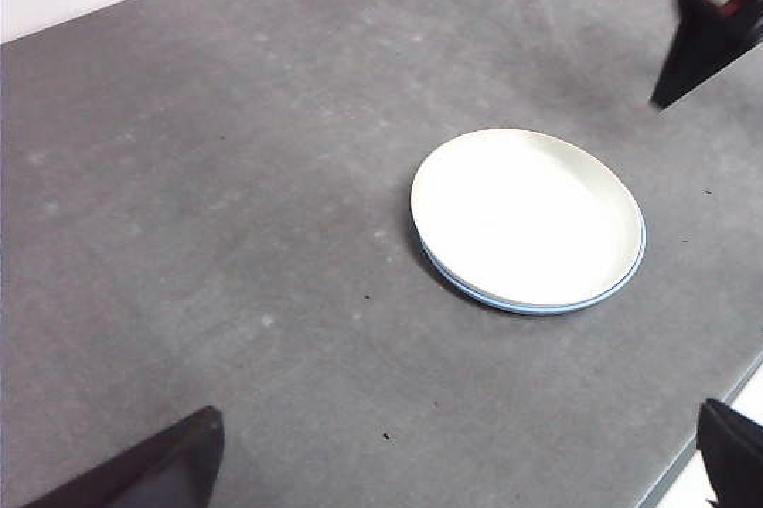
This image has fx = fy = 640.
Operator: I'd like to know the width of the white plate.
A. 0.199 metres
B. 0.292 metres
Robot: A. 0.199 metres
